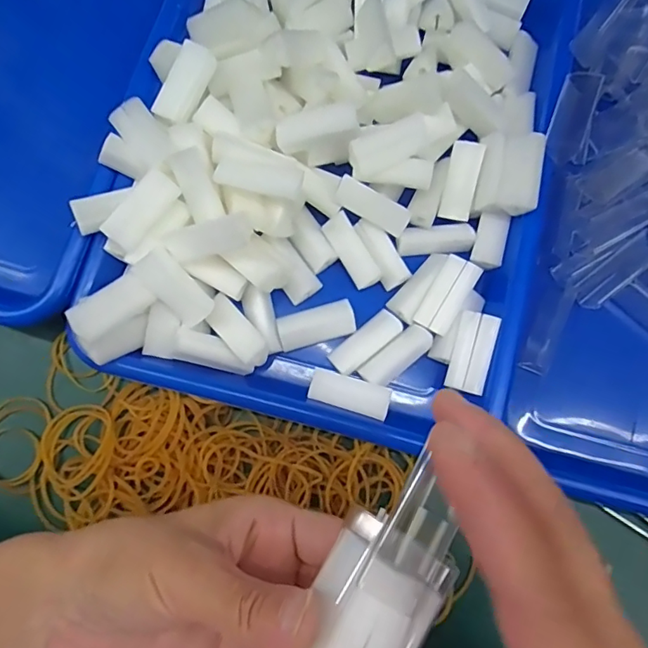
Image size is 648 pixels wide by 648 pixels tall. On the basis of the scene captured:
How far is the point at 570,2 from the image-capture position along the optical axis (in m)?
0.32

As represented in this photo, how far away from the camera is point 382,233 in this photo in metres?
0.31

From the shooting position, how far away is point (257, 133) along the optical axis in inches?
11.10

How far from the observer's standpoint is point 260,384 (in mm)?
291

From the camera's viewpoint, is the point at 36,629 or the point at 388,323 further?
the point at 388,323

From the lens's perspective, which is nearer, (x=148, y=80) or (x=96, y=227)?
(x=96, y=227)

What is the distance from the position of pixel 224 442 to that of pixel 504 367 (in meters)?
0.16

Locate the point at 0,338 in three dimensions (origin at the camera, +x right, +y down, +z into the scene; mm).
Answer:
(-201, 9, 316)

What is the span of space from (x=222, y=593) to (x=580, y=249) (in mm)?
272

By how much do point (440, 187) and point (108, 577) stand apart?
0.847 feet

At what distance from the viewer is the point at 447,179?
30.3 cm

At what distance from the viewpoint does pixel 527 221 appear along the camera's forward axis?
29.0 cm

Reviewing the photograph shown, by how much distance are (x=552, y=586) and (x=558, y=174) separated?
0.26m

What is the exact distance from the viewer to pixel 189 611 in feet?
0.54

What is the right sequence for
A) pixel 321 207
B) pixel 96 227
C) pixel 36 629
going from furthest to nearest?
pixel 321 207 → pixel 96 227 → pixel 36 629

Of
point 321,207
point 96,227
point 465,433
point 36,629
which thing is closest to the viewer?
point 465,433

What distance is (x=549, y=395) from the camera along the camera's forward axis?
0.30 meters

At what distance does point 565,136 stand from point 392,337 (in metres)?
0.16

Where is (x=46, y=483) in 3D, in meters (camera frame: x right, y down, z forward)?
(-0.160, 0.092, 0.293)

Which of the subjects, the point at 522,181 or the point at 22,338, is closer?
the point at 522,181

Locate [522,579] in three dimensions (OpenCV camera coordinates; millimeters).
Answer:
(46, 59, 116)

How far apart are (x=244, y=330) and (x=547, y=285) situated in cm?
18.3

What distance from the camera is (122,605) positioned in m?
0.17
